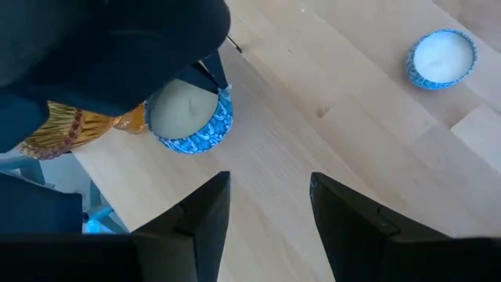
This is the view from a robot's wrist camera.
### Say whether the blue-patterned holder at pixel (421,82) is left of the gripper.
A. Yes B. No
B. No

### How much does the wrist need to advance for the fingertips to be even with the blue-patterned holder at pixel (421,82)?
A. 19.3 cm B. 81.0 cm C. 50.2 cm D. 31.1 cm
A. 19.3 cm

